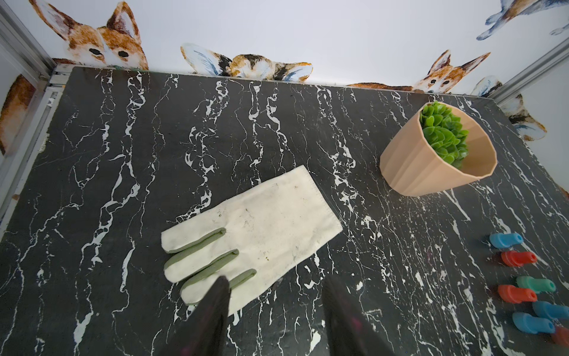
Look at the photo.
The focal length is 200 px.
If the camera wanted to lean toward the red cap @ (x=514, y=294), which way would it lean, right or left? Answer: Right
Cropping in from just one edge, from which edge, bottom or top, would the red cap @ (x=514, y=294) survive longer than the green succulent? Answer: Top
